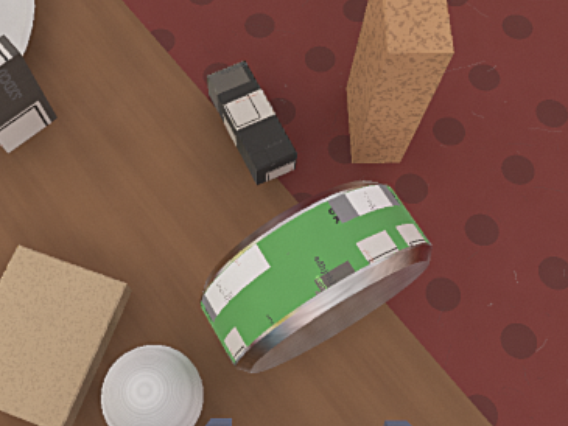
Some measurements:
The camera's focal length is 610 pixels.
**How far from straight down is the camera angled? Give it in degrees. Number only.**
23

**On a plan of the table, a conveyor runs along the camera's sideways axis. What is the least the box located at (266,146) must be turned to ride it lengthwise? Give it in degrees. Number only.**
63

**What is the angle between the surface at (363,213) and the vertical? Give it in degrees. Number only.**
67

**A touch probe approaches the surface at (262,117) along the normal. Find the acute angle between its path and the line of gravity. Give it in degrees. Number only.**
0

